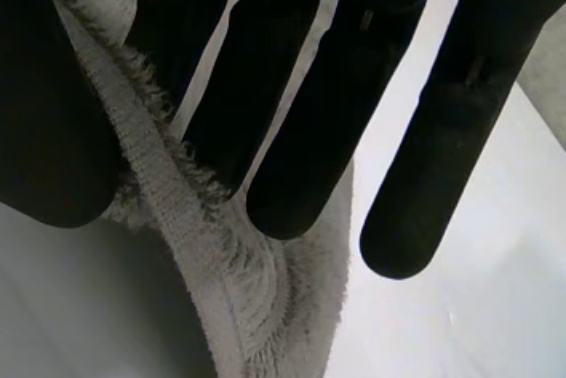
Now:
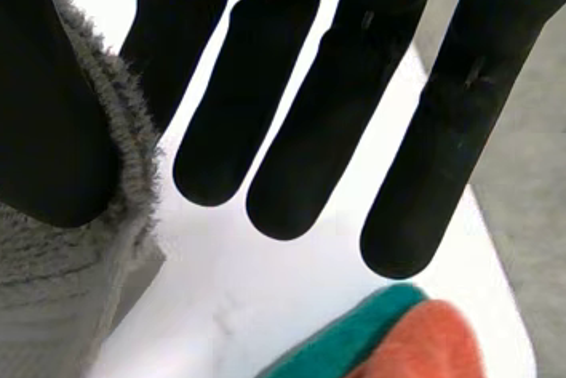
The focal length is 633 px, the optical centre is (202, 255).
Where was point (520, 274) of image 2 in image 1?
out of view
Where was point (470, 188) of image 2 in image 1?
out of view
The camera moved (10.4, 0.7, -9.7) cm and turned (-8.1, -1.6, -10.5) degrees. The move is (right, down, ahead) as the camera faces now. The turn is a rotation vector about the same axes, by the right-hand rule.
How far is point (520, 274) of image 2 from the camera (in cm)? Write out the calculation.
Match in image 1: out of view, so can't triangulate
Depth by eye ≈ 63.3 cm
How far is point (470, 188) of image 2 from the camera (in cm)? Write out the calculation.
Match in image 1: out of view, so can't triangulate
Depth by eye ≈ 63.9 cm
